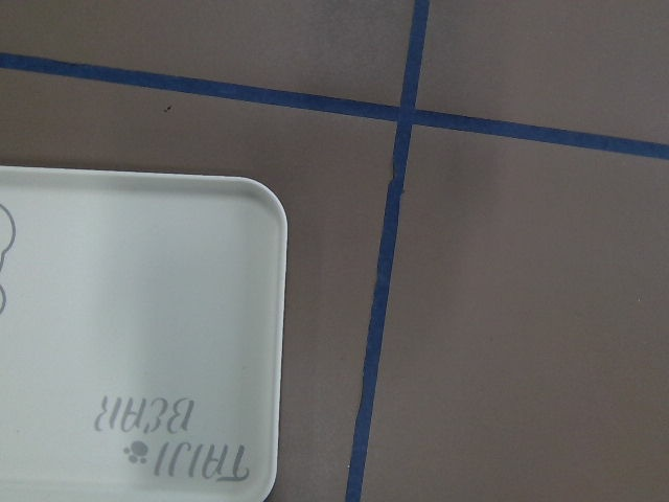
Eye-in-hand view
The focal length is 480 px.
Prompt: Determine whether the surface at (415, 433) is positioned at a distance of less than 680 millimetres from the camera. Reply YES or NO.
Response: YES.

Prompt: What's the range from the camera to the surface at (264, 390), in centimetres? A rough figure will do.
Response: Approximately 33 centimetres.

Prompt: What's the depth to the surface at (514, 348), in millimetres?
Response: 333 millimetres, roughly.

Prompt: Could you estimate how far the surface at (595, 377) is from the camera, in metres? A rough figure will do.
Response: Depth: 0.33 metres.

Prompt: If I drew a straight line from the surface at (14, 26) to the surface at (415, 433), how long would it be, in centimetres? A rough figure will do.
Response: Approximately 39 centimetres.

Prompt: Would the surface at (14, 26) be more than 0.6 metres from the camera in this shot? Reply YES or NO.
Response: NO.

